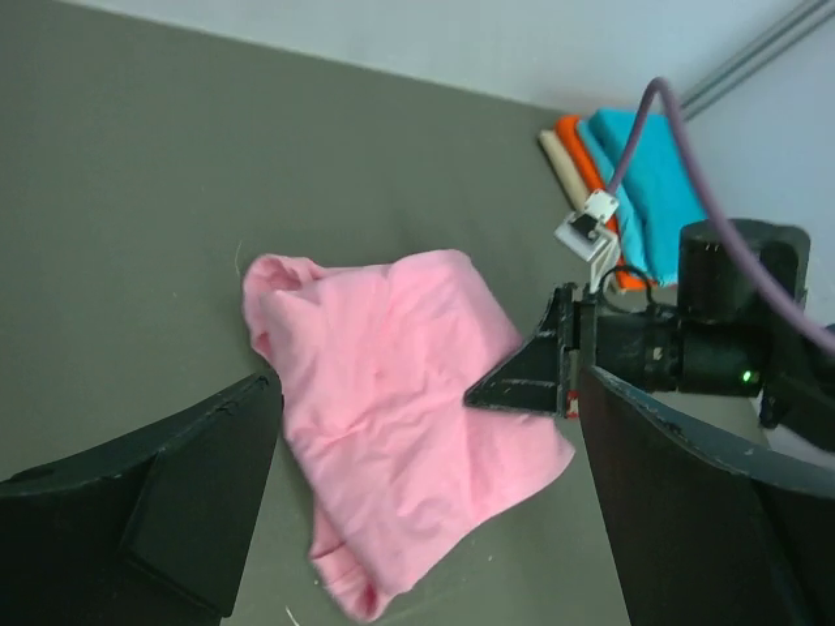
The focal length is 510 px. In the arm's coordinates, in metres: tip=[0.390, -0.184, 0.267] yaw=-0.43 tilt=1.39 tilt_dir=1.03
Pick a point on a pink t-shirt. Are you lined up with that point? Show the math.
Pink t-shirt: pixel (392, 417)
Spot straight below the gripper: (241, 491)
Offset right in the image ≈ 0.095 m
Offset up in the image ≈ 0.057 m
Image right, in the arm's axes = (cos(yaw), sin(yaw)) = (cos(-0.43), sin(-0.43)) = (0.909, -0.417)
Image up, in the arm's axes = (-sin(yaw), cos(yaw)) = (0.417, 0.909)
Move = offset right × image right + offset up × image up = 0.095 × (0.909, -0.417) + 0.057 × (0.417, 0.909) = (0.110, 0.012) m
Goal = tip + move = (0.390, -0.184) + (0.110, 0.012) = (0.500, -0.172) m
Distance to move = √(0.110² + 0.012²) = 0.111 m
Lined up (within 0.02 m)? 0.111 ≥ 0.02, so no
